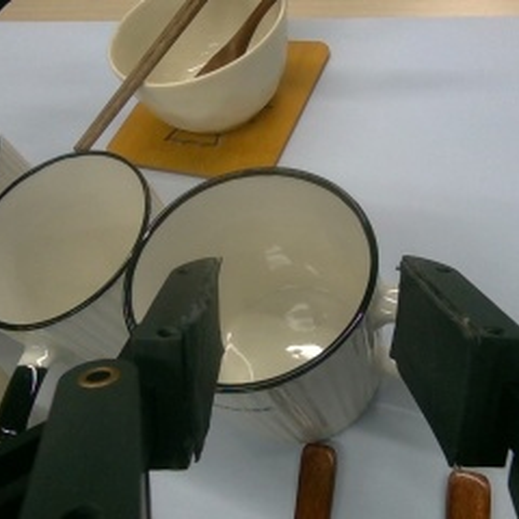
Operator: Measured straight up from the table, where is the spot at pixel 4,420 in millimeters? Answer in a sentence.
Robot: It's 81 mm up.
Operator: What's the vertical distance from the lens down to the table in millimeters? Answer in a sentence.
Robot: The camera is at 229 mm.
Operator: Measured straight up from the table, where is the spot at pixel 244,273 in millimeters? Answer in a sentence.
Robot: Its height is 37 mm.
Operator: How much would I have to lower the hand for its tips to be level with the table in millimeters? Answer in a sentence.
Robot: The tips are 130 mm up.
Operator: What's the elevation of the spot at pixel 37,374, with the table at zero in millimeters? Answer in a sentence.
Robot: It's 79 mm up.
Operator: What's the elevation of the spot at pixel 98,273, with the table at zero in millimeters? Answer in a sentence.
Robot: It's 22 mm up.
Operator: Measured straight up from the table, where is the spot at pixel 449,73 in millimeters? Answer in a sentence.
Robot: It's 0 mm up.
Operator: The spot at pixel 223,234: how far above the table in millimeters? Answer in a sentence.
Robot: Its height is 70 mm.
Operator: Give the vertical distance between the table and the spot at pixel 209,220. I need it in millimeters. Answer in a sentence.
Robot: Its height is 81 mm.
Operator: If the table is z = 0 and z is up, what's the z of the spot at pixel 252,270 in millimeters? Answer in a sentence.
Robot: Its height is 38 mm.
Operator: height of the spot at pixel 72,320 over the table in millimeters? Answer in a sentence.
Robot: It's 92 mm up.
